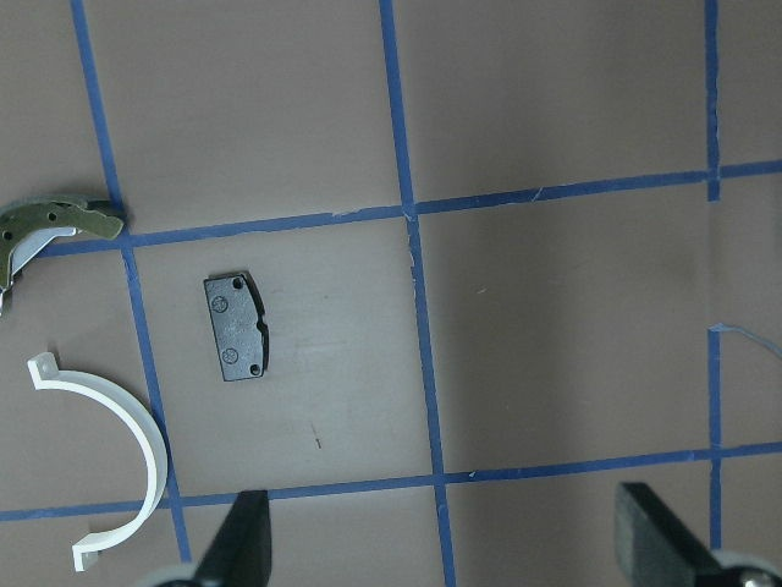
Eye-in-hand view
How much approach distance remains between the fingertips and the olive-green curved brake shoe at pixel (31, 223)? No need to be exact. 30 centimetres from the fingertips.
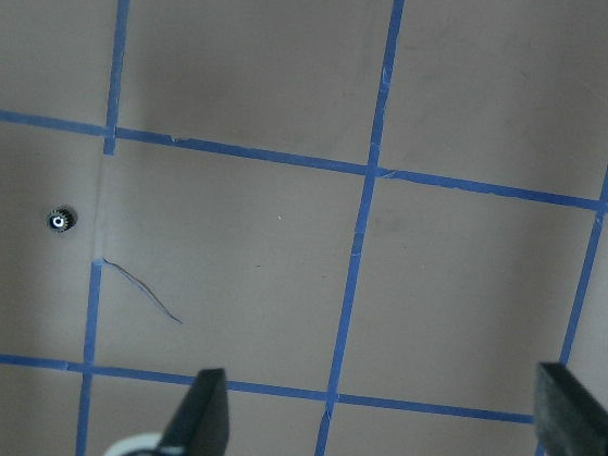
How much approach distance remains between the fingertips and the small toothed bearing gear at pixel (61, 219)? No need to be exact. 31 centimetres from the fingertips.
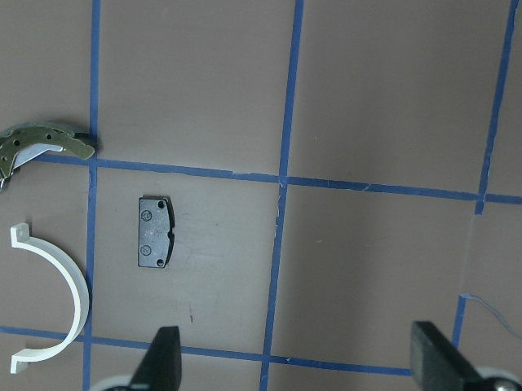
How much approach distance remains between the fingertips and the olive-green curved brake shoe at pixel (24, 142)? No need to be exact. 30 centimetres from the fingertips.
